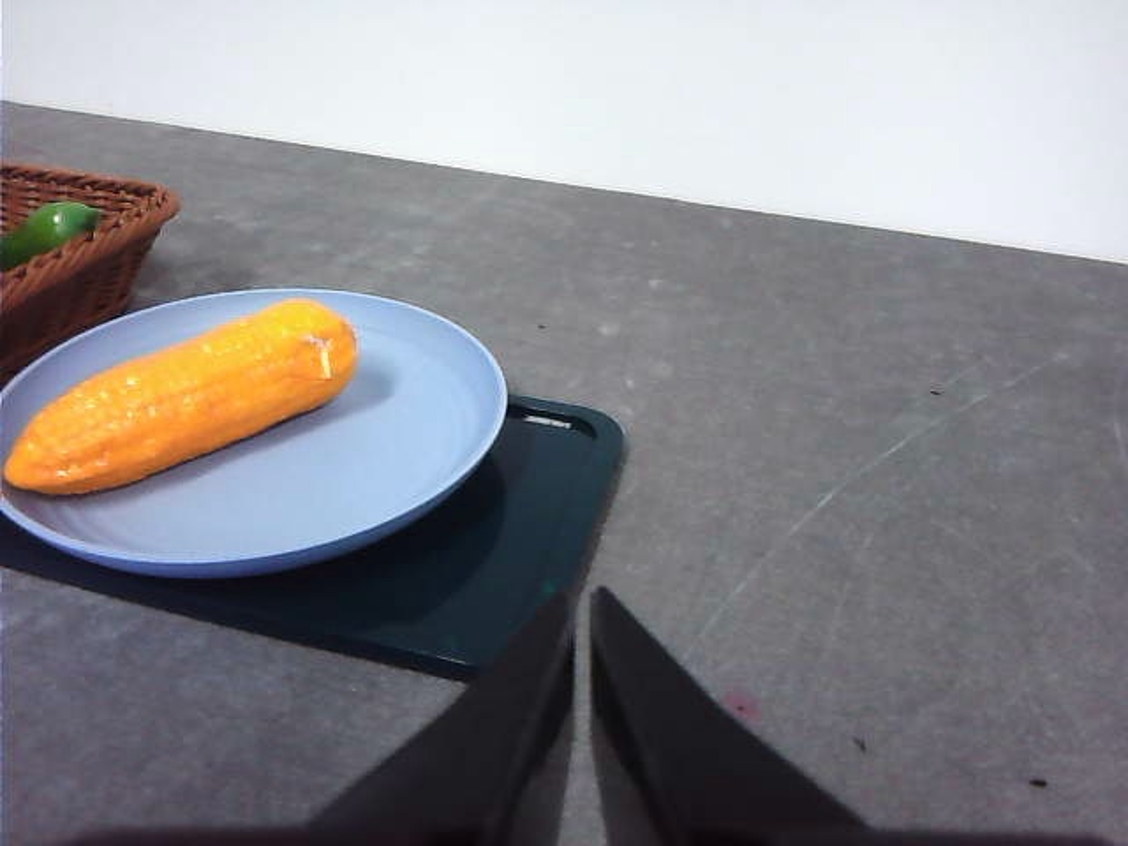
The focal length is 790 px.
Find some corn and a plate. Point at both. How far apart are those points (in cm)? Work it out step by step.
Corn: at (166, 406), depth ≈ 29.8 cm
Plate: at (339, 476), depth ≈ 32.4 cm
Offset in the image plane ≈ 6.3 cm
Depth offset = 32.4 − 29.8 = 2.6 cm
Distance = √(offset in the image plane² + depth offset²) = √(6.3² + 2.6²) = 6.8 cm
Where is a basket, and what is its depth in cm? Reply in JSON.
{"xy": [76, 286], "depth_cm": 37.5}
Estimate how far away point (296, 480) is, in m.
0.319
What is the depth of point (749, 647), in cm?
27.6
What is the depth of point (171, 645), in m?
0.256
